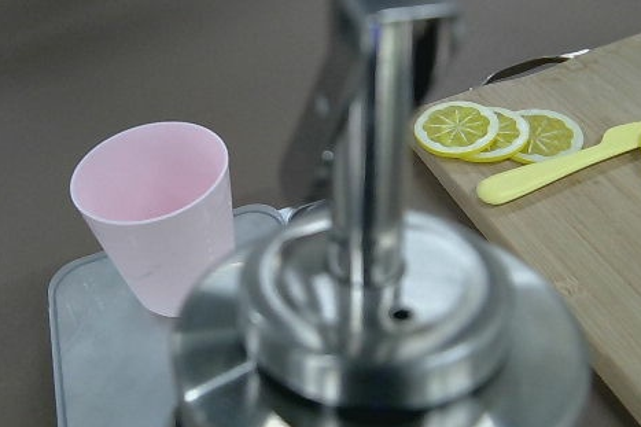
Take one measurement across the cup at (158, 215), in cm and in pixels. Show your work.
Actual size ≈ 6.9 cm
Opposite edges: (106, 250), (228, 169)
Size in pixels = sqrt((228 - 106)^2 + (250 - 169)^2) = 146 px
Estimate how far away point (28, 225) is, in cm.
46.7
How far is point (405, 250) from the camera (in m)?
0.12
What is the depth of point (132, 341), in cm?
33.6
